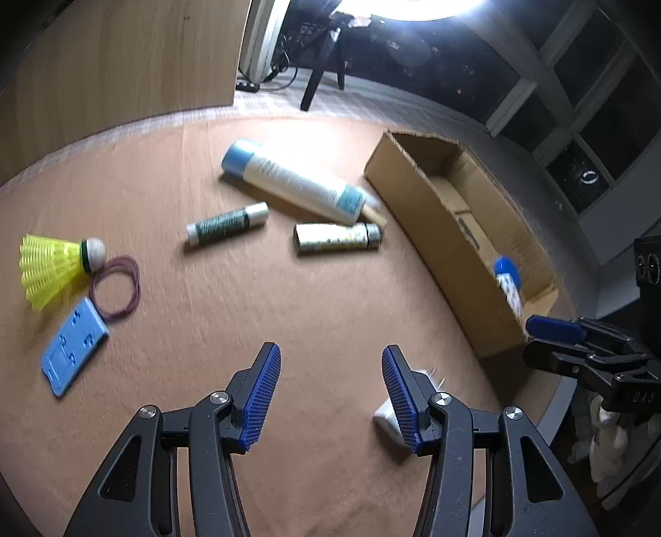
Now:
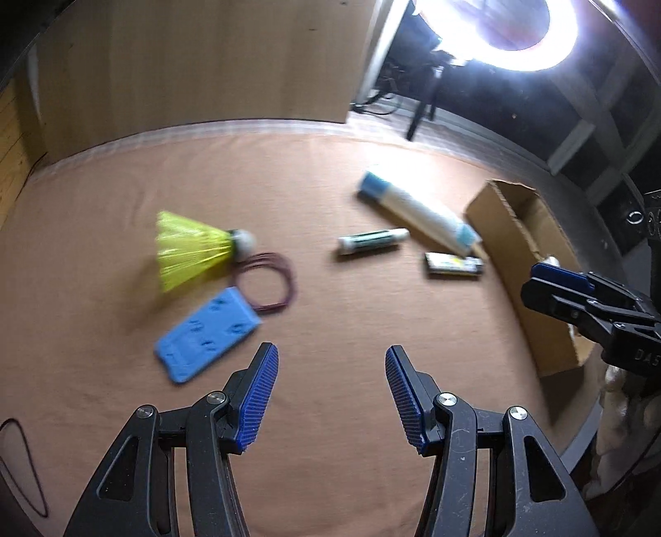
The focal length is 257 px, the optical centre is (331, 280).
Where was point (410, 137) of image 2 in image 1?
[306, 107]
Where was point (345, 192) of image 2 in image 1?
[211, 176]
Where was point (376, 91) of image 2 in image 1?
[273, 67]
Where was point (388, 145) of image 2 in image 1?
[278, 118]
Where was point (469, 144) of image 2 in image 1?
[384, 109]
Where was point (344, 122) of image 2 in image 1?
[230, 104]
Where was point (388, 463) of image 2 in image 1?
[262, 483]
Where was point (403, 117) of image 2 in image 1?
[300, 89]
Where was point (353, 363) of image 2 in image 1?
[200, 368]
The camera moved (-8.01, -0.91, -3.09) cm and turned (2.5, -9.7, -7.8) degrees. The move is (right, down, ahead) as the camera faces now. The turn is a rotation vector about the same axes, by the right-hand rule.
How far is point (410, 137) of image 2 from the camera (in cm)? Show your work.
In image 1: (306, 107)
Lens distortion: too large to triangulate
Depth ≈ 37.1 cm
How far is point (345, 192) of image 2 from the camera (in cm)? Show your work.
In image 1: (211, 176)
Lens distortion: too large to triangulate
Depth ≈ 25.9 cm
